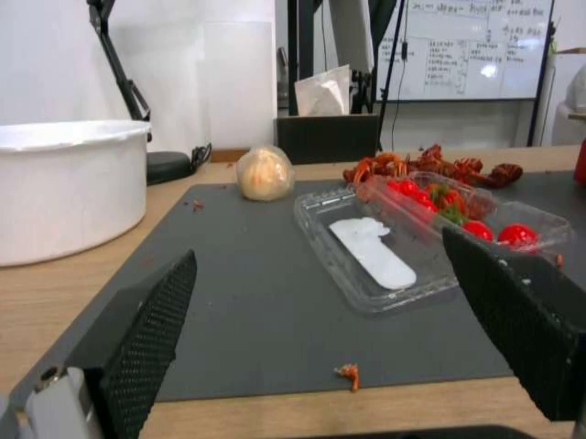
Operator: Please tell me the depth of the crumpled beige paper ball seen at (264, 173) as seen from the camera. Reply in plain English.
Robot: From the lens, the crumpled beige paper ball seen at (264, 173) is about 43 cm away.
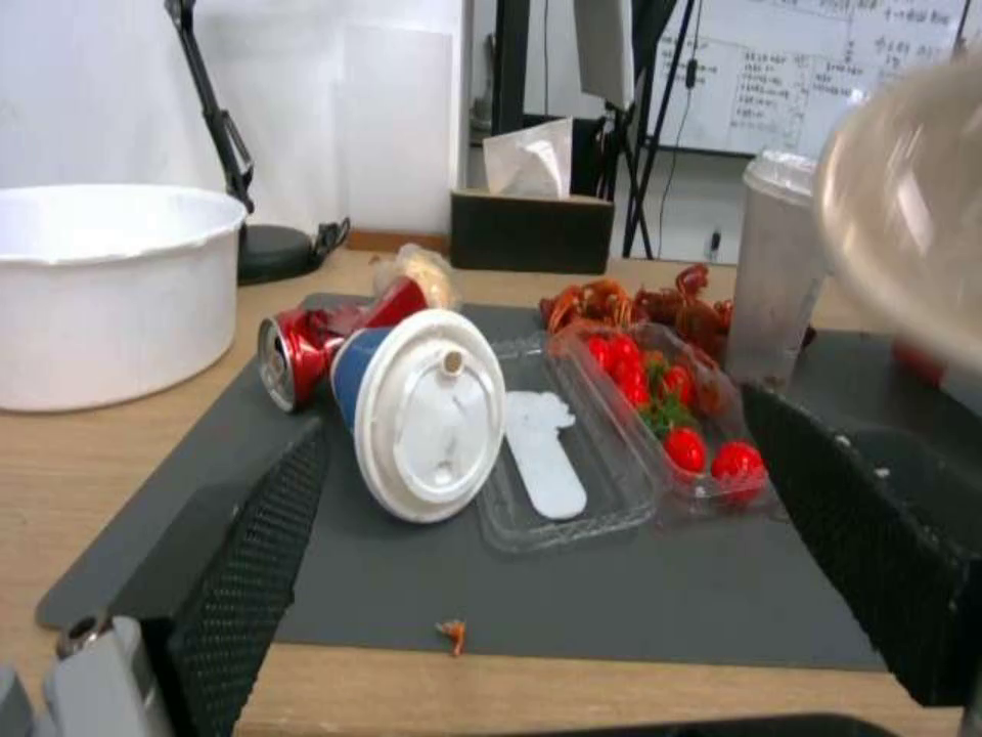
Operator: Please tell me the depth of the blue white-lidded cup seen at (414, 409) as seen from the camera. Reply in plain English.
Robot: From the lens, the blue white-lidded cup seen at (414, 409) is about 26 cm away.
